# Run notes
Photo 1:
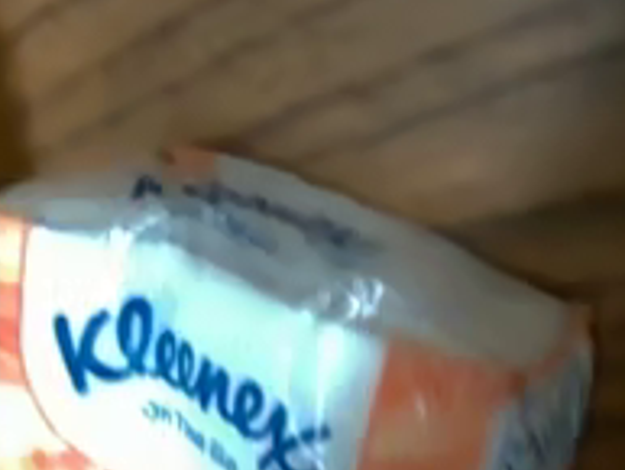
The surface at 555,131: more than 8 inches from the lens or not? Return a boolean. false
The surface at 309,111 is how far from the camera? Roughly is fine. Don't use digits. four inches
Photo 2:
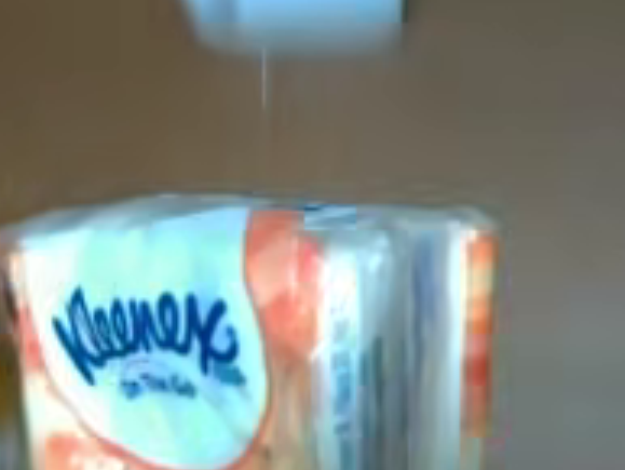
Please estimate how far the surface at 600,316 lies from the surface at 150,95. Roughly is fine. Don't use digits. eight inches
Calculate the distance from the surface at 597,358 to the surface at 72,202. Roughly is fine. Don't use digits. nine inches
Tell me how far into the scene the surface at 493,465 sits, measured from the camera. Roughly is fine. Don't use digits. fifteen inches
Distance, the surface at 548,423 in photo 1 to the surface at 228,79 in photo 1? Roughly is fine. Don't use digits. two inches
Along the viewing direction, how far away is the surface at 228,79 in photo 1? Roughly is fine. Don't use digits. four inches
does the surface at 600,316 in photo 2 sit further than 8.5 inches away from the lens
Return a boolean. true
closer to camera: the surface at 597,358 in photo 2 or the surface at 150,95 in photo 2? the surface at 597,358 in photo 2
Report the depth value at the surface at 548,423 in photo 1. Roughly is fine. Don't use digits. four inches
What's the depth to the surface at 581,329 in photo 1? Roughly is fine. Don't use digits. four inches
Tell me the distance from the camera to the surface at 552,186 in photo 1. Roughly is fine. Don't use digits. four inches
